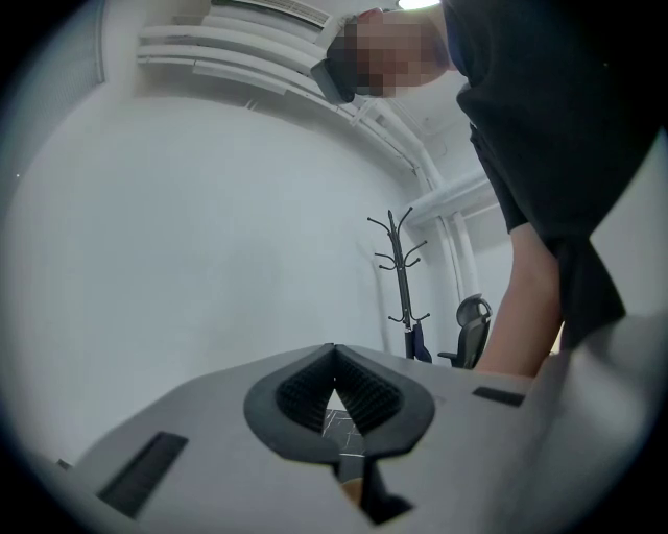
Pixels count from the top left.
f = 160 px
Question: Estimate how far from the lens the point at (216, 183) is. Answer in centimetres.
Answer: The depth is 66 cm.

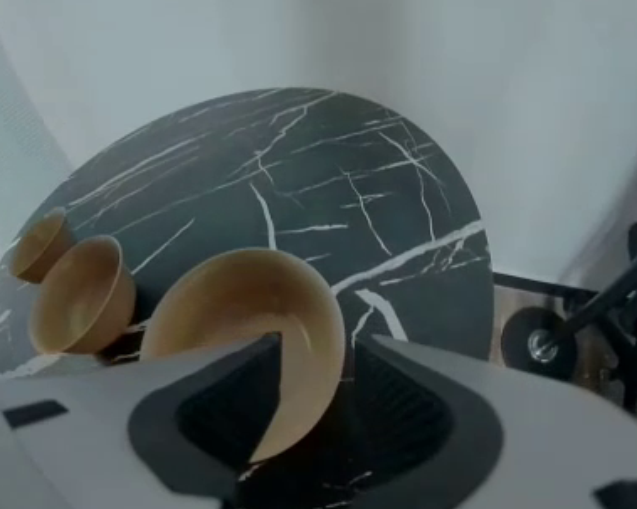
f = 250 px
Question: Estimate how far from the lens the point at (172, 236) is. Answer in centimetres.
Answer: The depth is 26 cm.

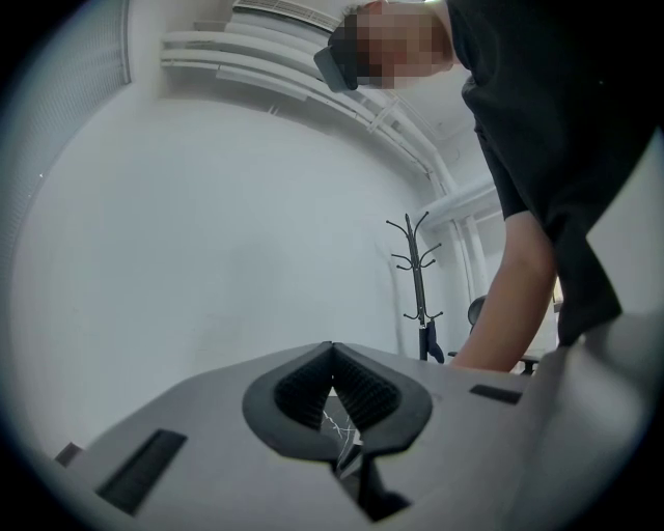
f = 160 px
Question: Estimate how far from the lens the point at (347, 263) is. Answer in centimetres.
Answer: The depth is 100 cm.

